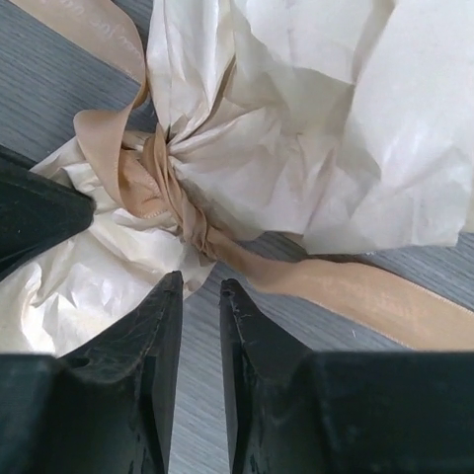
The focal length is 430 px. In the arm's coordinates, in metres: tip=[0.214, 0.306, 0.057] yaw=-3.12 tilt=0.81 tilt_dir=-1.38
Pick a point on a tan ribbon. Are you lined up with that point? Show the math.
Tan ribbon: at (375, 298)
Where the gripper would land if it went straight down: (208, 277)
Gap right in the picture ≈ 0.068 m
Gap up in the picture ≈ -0.011 m
Picture right, in the arm's axes = (cos(yaw), sin(yaw)) = (cos(-3.12), sin(-3.12)) = (-1.000, -0.022)
Picture up, in the arm's axes = (-sin(yaw), cos(yaw)) = (0.022, -1.000)
Move = gap right · picture right + gap up · picture up = 0.068 · (-1.000, -0.022) + (-0.011) · (0.022, -1.000) = (-0.068, 0.010) m
Target = tip + move = (0.214, 0.306) + (-0.068, 0.010) = (0.146, 0.316) m
Distance to move = √((-0.068)² + 0.010²) = 0.069 m
Lined up (within 0.02 m)? 0.069 ≥ 0.02, so no
